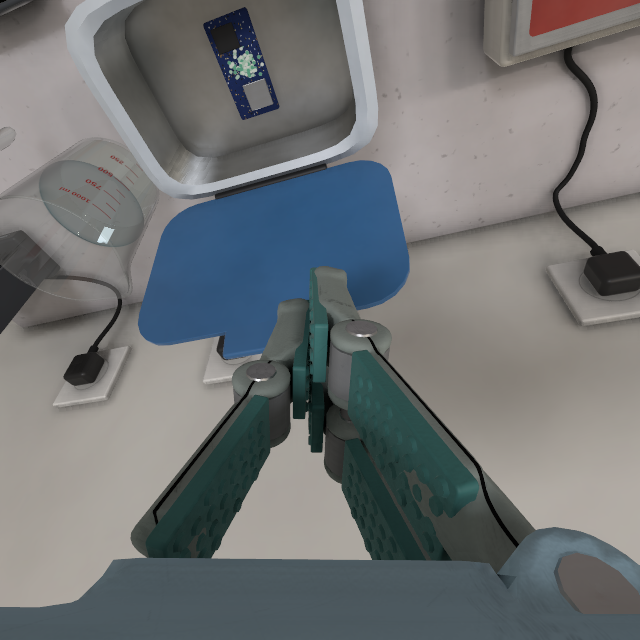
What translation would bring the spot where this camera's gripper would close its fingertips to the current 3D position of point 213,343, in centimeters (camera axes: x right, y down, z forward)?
(-13.2, 2.3, 33.4)

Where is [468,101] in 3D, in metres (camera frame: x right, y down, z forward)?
(0.150, -0.221, 0.369)

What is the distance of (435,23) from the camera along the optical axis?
12.74 inches

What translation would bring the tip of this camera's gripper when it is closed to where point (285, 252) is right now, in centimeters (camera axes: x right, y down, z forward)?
(-2.1, -5.5, 12.7)

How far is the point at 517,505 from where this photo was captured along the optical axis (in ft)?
0.880

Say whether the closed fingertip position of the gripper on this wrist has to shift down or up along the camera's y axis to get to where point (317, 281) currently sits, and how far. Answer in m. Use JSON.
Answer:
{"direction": "up", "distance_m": 0.020}

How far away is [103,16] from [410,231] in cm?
36.8

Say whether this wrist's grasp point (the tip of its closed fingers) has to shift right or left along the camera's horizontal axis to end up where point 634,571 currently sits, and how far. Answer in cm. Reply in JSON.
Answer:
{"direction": "right", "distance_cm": 3.7}

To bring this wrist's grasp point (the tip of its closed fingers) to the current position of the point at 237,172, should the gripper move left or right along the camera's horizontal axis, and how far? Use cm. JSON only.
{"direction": "left", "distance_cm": 6.7}

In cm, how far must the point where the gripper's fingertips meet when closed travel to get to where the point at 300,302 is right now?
1.4

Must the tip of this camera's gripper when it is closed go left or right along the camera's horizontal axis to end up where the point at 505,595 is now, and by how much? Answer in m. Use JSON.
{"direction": "right", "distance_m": 0.023}

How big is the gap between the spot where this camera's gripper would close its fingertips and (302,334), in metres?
0.017

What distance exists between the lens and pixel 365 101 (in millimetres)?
260

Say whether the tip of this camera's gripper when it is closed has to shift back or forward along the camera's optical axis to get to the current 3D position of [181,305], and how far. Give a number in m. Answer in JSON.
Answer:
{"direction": "forward", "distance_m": 0.129}

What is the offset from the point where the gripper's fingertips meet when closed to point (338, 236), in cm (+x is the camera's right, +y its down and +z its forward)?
(1.6, -6.4, 12.1)

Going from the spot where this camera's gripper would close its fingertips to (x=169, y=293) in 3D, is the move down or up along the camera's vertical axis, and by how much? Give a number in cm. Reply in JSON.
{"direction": "up", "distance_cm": 2.7}

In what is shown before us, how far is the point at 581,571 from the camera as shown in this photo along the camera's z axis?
0.038 meters

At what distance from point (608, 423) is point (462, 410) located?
107 millimetres

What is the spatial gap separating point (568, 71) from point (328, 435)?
43.6cm

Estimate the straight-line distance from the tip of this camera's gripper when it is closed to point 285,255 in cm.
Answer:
13.8
